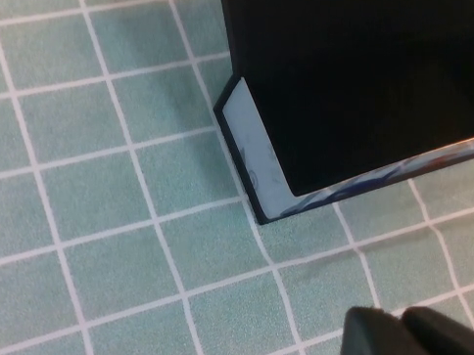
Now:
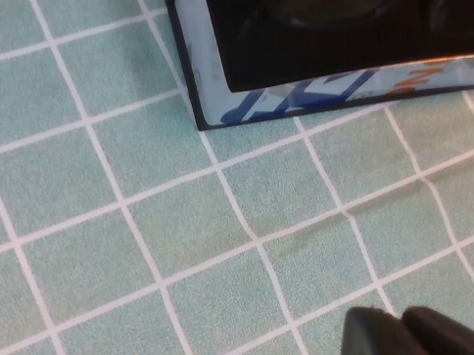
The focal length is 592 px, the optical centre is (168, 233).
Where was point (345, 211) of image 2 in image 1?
[356, 248]
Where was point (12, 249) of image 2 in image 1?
[55, 251]
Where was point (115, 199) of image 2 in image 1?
[149, 217]
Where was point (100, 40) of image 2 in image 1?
[149, 78]
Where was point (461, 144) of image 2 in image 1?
[469, 199]
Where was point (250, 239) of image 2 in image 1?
[267, 263]
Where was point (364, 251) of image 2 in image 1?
[372, 286]
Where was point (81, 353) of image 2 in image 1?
[107, 349]
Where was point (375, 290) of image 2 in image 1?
hidden
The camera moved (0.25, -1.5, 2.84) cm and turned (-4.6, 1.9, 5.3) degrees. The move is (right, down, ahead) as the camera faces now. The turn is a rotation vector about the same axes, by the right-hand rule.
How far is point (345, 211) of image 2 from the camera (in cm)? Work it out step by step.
Same point in image 1: (356, 248)
Lens distortion: small
Corrected for the turn = (356, 248) rotated by (4.6, -1.9, -5.3) degrees = (333, 184)
Parallax in y = 184 - 211 = -27 px
Pixels from centre = 184 - 233 = -49 px
Depth = (focal length * move down - pixels from centre * move ahead) / parallax = (592 * (-1.5) - (-49) * 2.84) / (-27) = (-888 - (-139.16)) / (-27) = -748.84 / (-27) = 27.7 cm
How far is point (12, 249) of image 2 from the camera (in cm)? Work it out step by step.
Same point in image 1: (55, 251)
Lens distortion: small
Corrected for the turn = (55, 251) rotated by (4.6, -1.9, -5.3) degrees = (34, 215)
Parallax in y = 215 - 249 = -34 px
Pixels from centre = 215 - 233 = -18 px
Depth = (focal length * move down - pixels from centre * move ahead) / parallax = (592 * (-1.5) - (-18) * 2.84) / (-34) = (-888 - (-51.12)) / (-34) = -836.88 / (-34) = 24.6 cm
